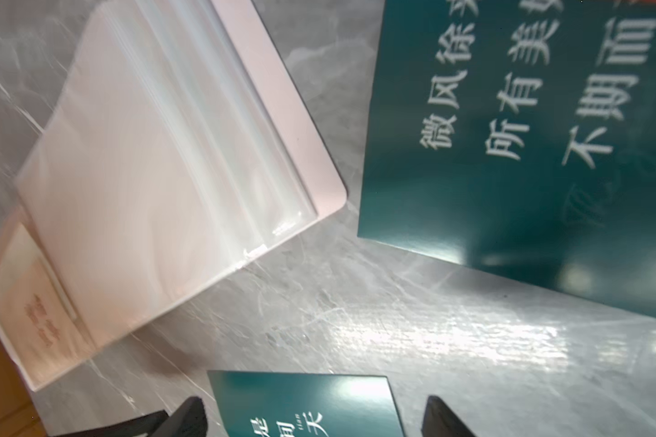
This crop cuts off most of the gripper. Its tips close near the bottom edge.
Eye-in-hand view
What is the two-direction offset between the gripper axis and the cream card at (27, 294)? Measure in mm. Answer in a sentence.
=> It's 288 mm to the left and 95 mm down in the gripper's frame.
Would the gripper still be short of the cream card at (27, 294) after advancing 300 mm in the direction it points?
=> No.
